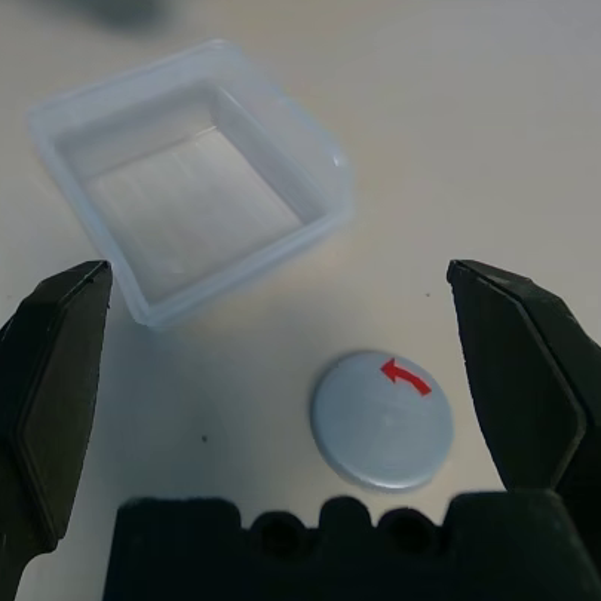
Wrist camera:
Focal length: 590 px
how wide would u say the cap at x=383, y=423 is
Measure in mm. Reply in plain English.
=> To fit around the cap at x=383, y=423, the fingers should spread 54 mm.
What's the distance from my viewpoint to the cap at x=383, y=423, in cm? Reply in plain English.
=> The cap at x=383, y=423 appears at a camera distance of 21.8 cm.
